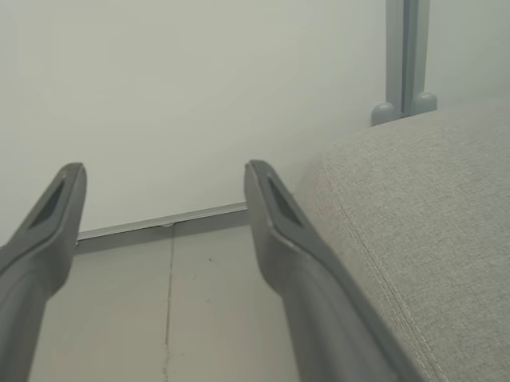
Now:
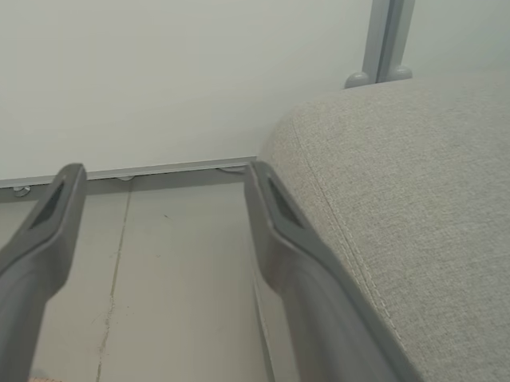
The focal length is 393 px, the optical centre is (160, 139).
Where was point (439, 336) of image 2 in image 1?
[477, 366]
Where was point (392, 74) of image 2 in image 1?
[416, 101]
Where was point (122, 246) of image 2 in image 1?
[171, 293]
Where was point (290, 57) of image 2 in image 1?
[314, 96]
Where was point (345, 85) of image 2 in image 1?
[371, 119]
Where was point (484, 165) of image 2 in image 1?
[507, 197]
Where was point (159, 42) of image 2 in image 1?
[187, 96]
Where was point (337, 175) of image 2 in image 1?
[369, 216]
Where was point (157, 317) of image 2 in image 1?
[213, 363]
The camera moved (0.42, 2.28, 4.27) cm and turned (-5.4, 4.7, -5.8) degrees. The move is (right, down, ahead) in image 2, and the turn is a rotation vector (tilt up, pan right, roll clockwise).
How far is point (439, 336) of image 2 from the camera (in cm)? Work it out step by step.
In image 1: (477, 366)
Lens distortion: too large to triangulate
Estimated depth ≈ 20.4 cm
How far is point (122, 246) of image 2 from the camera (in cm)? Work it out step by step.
In image 1: (171, 293)
Lens distortion: small
With the camera's turn undone = (171, 293) rotated by (5.4, -4.7, 5.8) degrees = (126, 251)
Disparity in y = 251 − 246 = 5 px, too small to triangulate
Estimated depth ≈ 75.7 cm
